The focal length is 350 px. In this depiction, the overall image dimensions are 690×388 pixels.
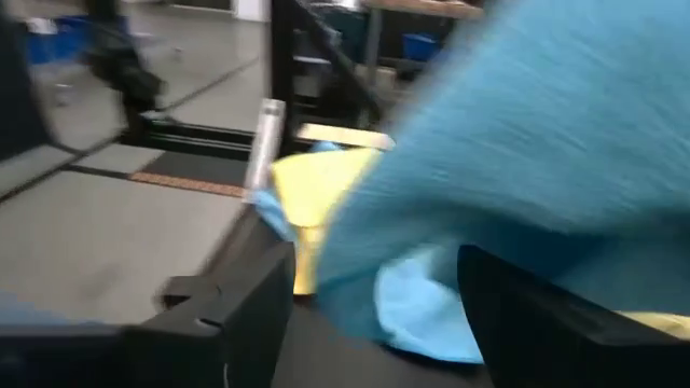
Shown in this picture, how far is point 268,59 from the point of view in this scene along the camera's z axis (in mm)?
467

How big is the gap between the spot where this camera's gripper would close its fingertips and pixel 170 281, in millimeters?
295

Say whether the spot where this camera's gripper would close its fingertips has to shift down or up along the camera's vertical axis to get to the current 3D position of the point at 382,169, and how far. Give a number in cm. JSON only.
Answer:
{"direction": "up", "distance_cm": 2.5}

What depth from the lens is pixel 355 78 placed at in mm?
466

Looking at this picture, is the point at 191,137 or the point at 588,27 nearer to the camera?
the point at 588,27

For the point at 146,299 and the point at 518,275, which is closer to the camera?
the point at 518,275

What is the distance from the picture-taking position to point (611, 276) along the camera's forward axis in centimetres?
9.3

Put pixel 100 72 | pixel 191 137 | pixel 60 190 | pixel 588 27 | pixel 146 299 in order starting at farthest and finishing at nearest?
pixel 60 190 > pixel 146 299 > pixel 191 137 > pixel 100 72 > pixel 588 27

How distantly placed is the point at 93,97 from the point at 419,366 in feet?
10.903

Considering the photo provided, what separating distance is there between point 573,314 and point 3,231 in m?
2.063

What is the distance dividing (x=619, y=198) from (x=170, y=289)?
1.141 ft

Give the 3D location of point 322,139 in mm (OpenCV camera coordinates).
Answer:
(-43, -100, 623)

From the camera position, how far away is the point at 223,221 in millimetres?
1659

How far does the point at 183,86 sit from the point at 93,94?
681 mm

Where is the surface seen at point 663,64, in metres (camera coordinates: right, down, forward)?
(0.061, -0.026, 0.067)

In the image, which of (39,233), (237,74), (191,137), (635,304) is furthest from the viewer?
(237,74)

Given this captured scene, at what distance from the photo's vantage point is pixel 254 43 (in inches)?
178.85

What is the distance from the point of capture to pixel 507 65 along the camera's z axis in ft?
0.252

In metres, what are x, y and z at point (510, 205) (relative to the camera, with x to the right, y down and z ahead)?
(0.039, 0.002, 0.083)

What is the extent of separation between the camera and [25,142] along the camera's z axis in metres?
1.894

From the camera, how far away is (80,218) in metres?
1.590

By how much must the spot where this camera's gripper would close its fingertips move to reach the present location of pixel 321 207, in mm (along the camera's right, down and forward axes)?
(-39, -6, 289)

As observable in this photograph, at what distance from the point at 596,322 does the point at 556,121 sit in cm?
4.1

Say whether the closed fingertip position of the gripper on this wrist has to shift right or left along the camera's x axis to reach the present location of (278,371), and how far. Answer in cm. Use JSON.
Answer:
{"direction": "left", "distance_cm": 6.4}

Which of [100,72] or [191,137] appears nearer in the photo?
[100,72]

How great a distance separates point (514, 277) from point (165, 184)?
2.059 metres

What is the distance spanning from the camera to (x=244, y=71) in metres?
3.650
